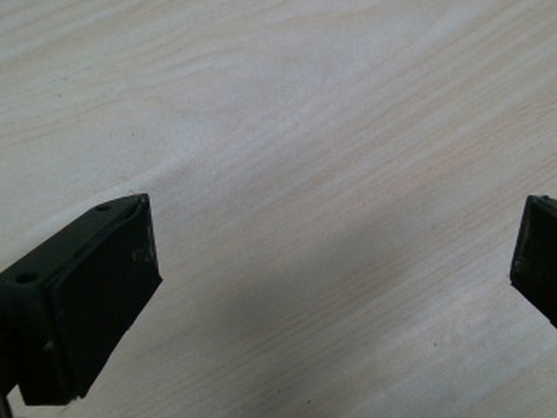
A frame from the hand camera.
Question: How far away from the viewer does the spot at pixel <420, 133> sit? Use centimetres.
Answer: 14

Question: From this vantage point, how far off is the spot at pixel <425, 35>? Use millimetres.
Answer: 150

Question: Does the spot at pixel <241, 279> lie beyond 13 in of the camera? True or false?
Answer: False.

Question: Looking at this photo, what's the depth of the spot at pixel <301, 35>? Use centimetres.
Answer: 15

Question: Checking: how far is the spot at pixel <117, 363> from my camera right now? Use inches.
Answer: 5

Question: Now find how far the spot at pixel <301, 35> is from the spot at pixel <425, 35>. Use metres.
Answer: 0.05

